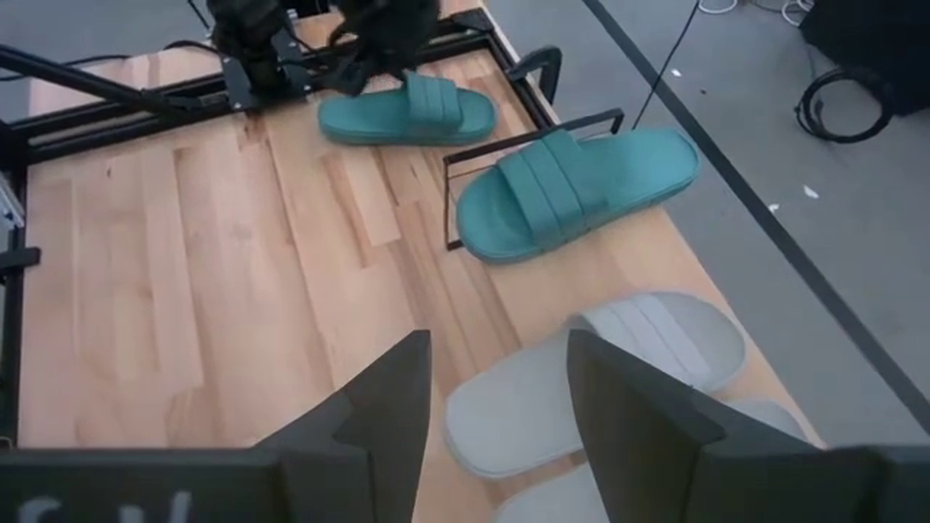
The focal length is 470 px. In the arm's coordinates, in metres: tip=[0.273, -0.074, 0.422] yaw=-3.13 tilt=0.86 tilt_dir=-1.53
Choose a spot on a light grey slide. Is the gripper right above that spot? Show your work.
Light grey slide: pixel (512, 430)
Spot straight below the gripper: (487, 463)
Gap right in the image ≈ 0.019 m
Gap up in the image ≈ 0.024 m
Image right, in the arm's axes = (cos(yaw), sin(yaw)) = (cos(-3.13), sin(-3.13)) = (-1.000, -0.012)
Image up, in the arm's axes = (-sin(yaw), cos(yaw)) = (0.012, -1.000)
Move = gap right * image right + gap up * image up = 0.019 * (-1.000, -0.012) + 0.024 * (0.012, -1.000) = (-0.019, -0.024) m
Target = tip + move = (0.273, -0.074) + (-0.019, -0.024) = (0.254, -0.098) m
Length of the move = sqrt((-0.019)^2 + (-0.024)^2) = 0.031 m
Lined up (within 0.02 m)? 0.031 >= 0.02, so no
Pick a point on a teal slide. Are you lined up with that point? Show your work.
Teal slide: pixel (563, 186)
Spot straight below the gripper: (487, 463)
Gap right in the image ≈ 0.071 m
Gap up in the image ≈ 0.225 m
Image right, in the arm's axes = (cos(yaw), sin(yaw)) = (cos(-3.13), sin(-3.13)) = (-1.000, -0.012)
Image up, in the arm's axes = (-sin(yaw), cos(yaw)) = (0.012, -1.000)
Move = gap right * image right + gap up * image up = 0.071 * (-1.000, -0.012) + 0.225 * (0.012, -1.000) = (-0.068, -0.226) m
Target = tip + move = (0.273, -0.074) + (-0.068, -0.226) = (0.205, -0.300) m
Length of the move = sqrt((-0.068)^2 + (-0.226)^2) = 0.236 m
Lined up (within 0.02 m)? 0.236 >= 0.02, so no
